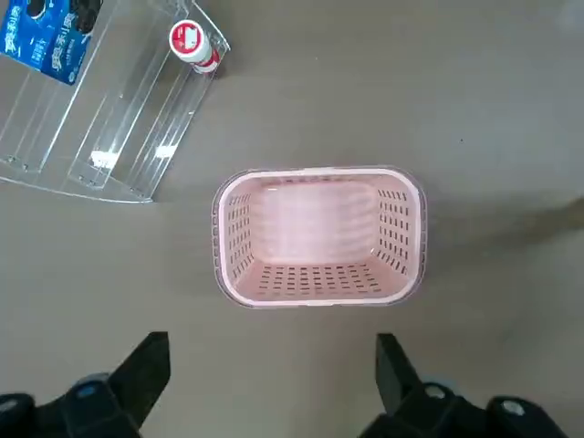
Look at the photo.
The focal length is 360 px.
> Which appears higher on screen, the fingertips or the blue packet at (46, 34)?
the blue packet at (46, 34)
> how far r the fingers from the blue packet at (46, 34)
0.432 meters
